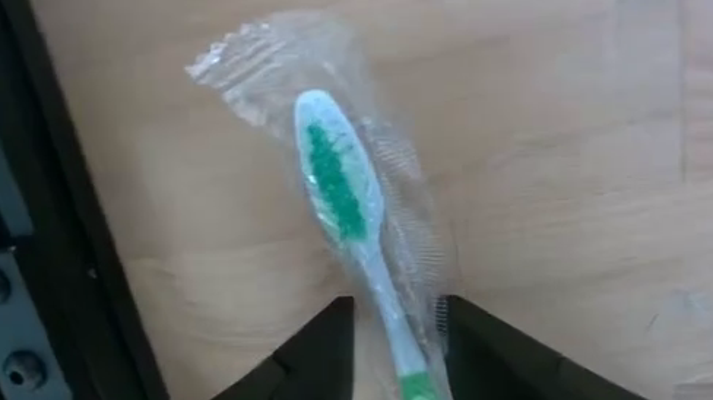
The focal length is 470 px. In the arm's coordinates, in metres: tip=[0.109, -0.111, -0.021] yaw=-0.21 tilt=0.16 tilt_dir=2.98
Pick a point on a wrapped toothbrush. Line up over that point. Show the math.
Wrapped toothbrush: pixel (373, 292)
Going straight down, the gripper lands at: (398, 312)
Gap right in the picture: about -0.005 m
Gap up in the picture: about 0.009 m
Picture right, in the arm's axes = (cos(yaw), sin(yaw)) = (cos(-0.21), sin(-0.21)) = (0.978, -0.208)
Picture up, in the arm's axes = (-sin(yaw), cos(yaw)) = (0.208, 0.978)
Move = gap right * picture right + gap up * picture up = -0.005 * (0.978, -0.208) + 0.009 * (0.208, 0.978) = (-0.003, 0.010) m
Target = tip + move = (0.109, -0.111) + (-0.003, 0.010) = (0.106, -0.101) m
Distance to move = sqrt((-0.003)^2 + 0.010^2) = 0.010 m
Already lined up (within 0.02 m)? 0.010 < 0.02, so yes
